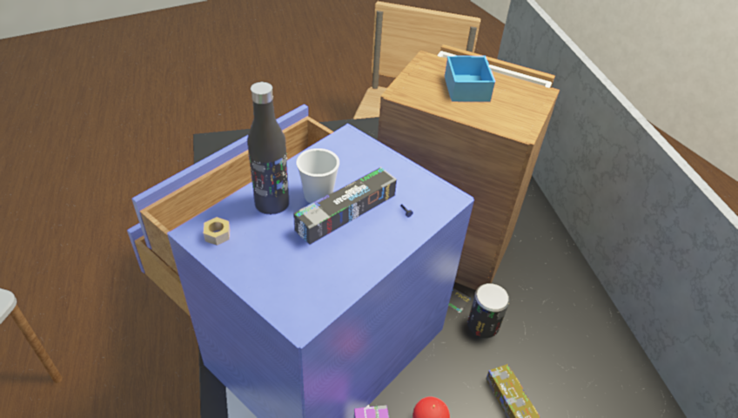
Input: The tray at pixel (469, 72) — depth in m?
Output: 1.238
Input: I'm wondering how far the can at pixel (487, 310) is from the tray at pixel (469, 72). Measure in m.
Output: 0.507
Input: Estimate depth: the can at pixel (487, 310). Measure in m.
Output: 1.240
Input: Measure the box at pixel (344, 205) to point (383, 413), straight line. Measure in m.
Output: 0.415
